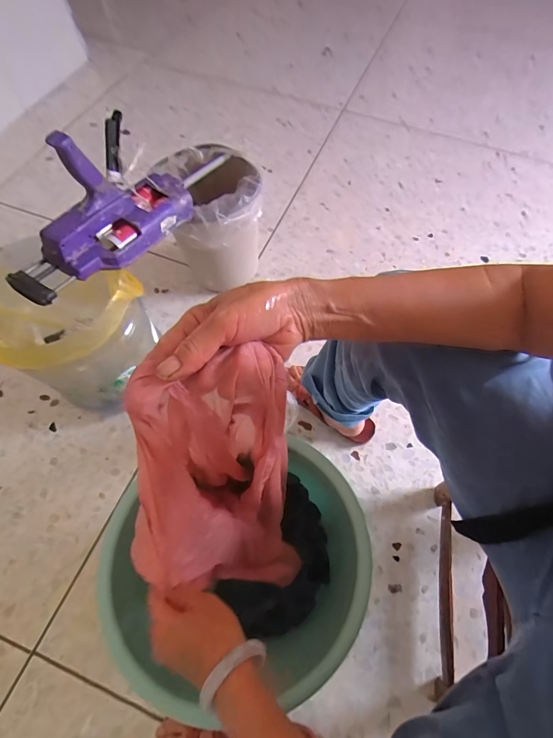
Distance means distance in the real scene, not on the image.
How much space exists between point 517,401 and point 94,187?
65.0 cm

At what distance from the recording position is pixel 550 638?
269mm

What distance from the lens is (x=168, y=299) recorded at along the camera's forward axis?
38.76 inches

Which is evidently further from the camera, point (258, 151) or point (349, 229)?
point (258, 151)

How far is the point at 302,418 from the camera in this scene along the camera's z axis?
2.695ft

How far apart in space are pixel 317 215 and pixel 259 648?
1143 mm

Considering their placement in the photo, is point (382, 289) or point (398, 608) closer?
point (382, 289)

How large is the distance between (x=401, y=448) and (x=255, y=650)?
1.889 feet

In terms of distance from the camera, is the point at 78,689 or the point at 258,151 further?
the point at 258,151

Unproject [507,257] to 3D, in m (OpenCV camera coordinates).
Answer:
(0.690, -0.326, 0.996)

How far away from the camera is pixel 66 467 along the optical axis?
31.09 inches

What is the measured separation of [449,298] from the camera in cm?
28.9

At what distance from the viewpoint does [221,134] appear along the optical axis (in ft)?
4.775

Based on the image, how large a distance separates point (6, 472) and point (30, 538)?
162mm

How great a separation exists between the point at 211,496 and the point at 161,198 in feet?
1.819

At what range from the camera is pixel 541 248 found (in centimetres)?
100.0

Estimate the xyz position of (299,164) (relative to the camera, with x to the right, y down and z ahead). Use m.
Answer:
(0.095, -0.737, 1.321)

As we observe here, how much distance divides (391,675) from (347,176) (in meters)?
1.400

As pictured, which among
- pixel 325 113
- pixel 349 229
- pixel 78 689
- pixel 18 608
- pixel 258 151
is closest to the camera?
pixel 78 689

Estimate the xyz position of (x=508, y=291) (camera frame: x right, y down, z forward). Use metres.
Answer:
(0.201, -0.066, 0.286)

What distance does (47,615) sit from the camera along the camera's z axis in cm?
65.3

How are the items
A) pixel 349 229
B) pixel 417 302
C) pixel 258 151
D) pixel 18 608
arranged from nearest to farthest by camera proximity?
1. pixel 417 302
2. pixel 18 608
3. pixel 349 229
4. pixel 258 151

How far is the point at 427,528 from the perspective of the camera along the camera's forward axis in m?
0.672
